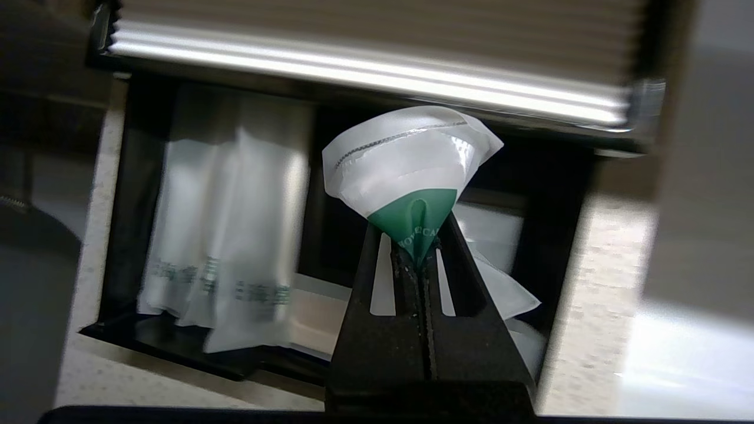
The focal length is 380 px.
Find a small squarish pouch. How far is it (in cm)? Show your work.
Position in the image: (406, 162)
Edge pixels: (365, 217), (441, 106)
Size in pixels = √((441 - 365)² + (217 - 106)²) = 135 px
Physical size ≈ 4.2 cm
Depth = focal length × physical size / size in pixels = 380 × 4.2 / 135 = 11.8 cm
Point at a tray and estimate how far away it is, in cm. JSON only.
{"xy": [154, 338], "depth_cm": 17.9}
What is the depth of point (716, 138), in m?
0.291
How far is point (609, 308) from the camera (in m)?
0.188
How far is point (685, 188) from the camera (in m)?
0.297
